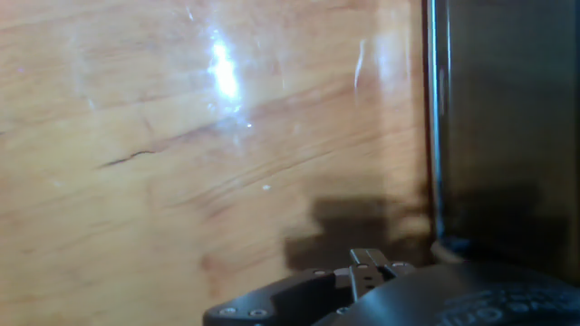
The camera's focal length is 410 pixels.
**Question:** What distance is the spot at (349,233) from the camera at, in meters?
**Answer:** 0.475 meters.

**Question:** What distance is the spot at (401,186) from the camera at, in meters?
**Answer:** 0.476 meters.

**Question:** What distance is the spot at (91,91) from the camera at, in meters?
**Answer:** 0.436 meters.

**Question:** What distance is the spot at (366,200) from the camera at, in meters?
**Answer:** 0.474 meters.

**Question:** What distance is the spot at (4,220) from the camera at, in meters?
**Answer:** 0.440 meters.

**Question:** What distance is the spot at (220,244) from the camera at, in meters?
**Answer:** 0.464 meters.

